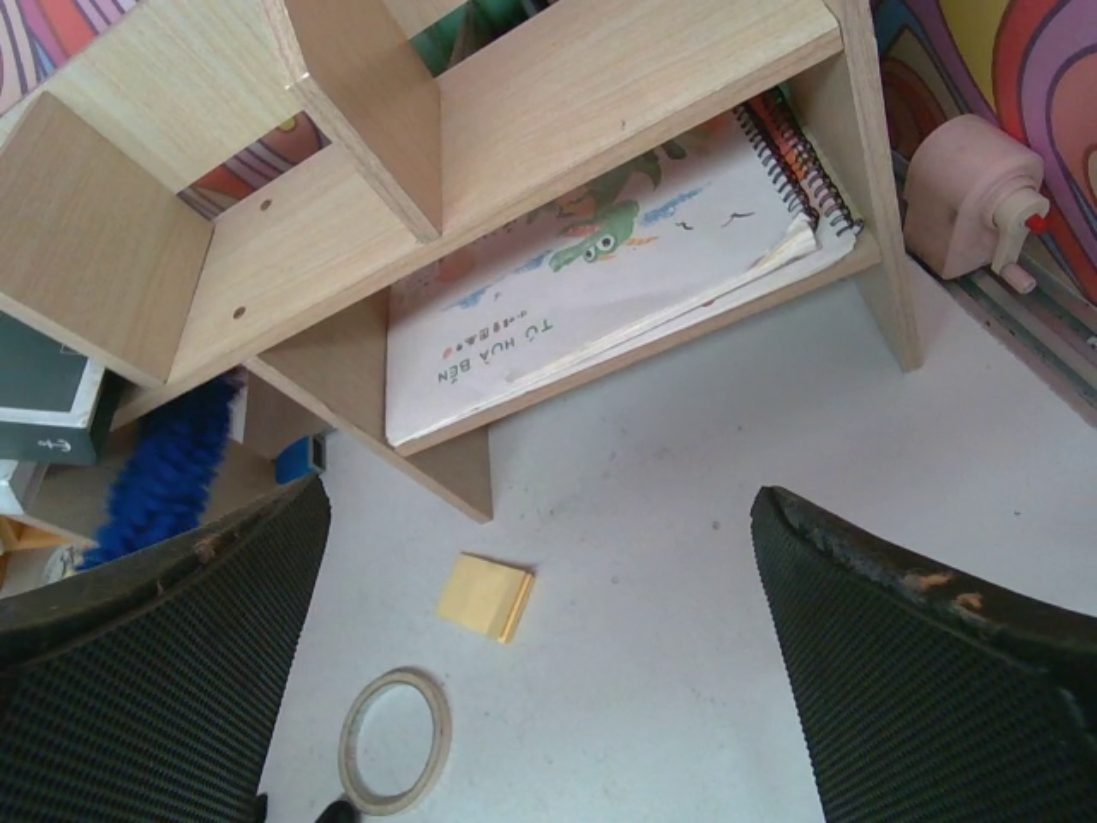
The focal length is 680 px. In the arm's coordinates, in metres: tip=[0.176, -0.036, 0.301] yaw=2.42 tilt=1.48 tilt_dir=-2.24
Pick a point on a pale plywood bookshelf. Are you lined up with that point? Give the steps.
Pale plywood bookshelf: pixel (592, 84)
Going straight down, the gripper lands at: (800, 720)
Gap right in the picture ~ -0.001 m
Gap up in the picture ~ 0.233 m
Picture right, in the arm's axes = (cos(yaw), sin(yaw)) = (cos(2.42), sin(2.42)) = (-0.751, 0.661)
Picture up, in the arm's axes = (-sin(yaw), cos(yaw)) = (-0.661, -0.751)
Move = gap right * picture right + gap up * picture up = -0.001 * (-0.751, 0.661) + 0.233 * (-0.661, -0.751) = (-0.153, -0.176) m
New position = tip + move = (0.176, -0.036) + (-0.153, -0.176) = (0.023, -0.212) m
Distance to move = sqrt((-0.153)**2 + (-0.176)**2) = 0.233 m
Lined up (within 0.02 m)? 0.233 >= 0.02, so no
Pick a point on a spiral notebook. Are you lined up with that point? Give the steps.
Spiral notebook: pixel (725, 213)
Going straight down, the gripper lands at: (800, 720)
Gap right in the picture ~ 0.032 m, after correcting for the viewing angle (in raw pixels, the point is left of the landing spot)
Gap up in the picture ~ 0.240 m
Picture right, in the arm's axes = (cos(yaw), sin(yaw)) = (cos(2.42), sin(2.42)) = (-0.751, 0.661)
Picture up, in the arm's axes = (-sin(yaw), cos(yaw)) = (-0.661, -0.751)
Move = gap right * picture right + gap up * picture up = 0.032 * (-0.751, 0.661) + 0.240 * (-0.661, -0.751) = (-0.183, -0.159) m
New position = tip + move = (0.176, -0.036) + (-0.183, -0.159) = (-0.007, -0.195) m
Distance to move = sqrt((-0.183)**2 + (-0.159)**2) = 0.242 m
Lined up (within 0.02 m)? 0.242 >= 0.02, so no
